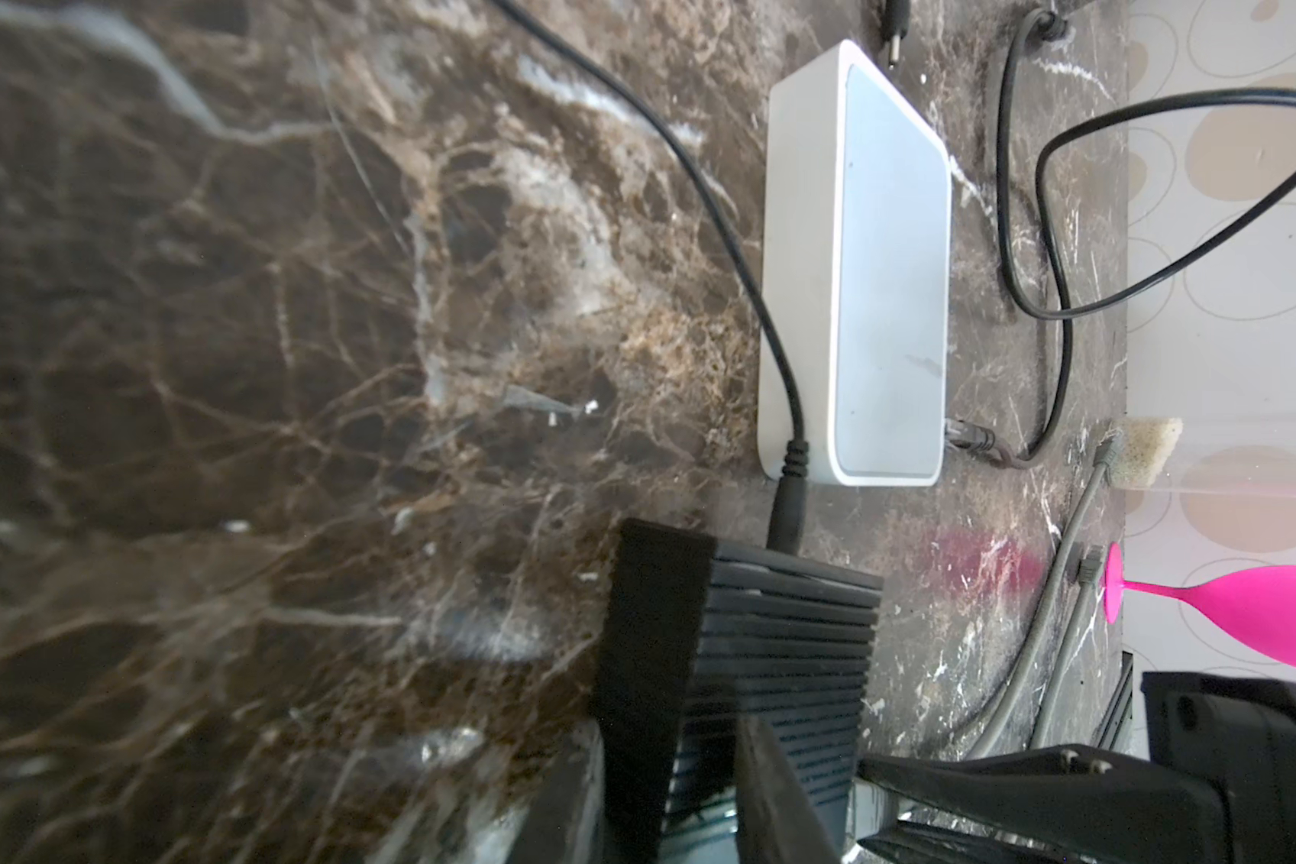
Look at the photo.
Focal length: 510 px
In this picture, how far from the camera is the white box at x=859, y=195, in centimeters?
13.0
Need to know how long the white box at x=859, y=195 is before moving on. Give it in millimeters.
103
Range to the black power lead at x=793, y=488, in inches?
4.7
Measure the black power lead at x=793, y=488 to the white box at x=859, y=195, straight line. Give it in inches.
2.8
